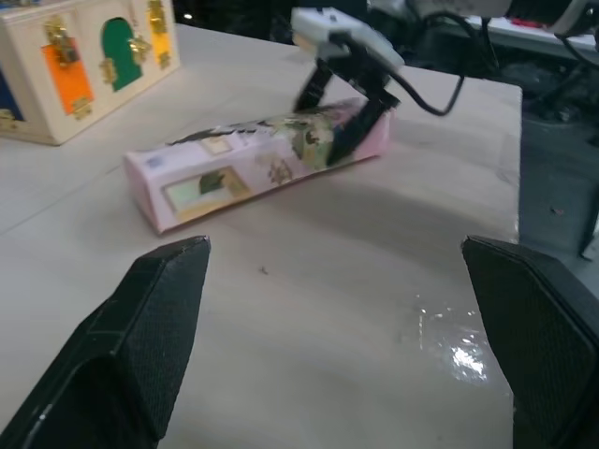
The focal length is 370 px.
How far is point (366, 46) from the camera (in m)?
0.28
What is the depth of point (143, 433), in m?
0.07
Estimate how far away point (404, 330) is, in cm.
22.2
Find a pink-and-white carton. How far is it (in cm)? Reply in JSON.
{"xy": [183, 180], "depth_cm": 26.0}
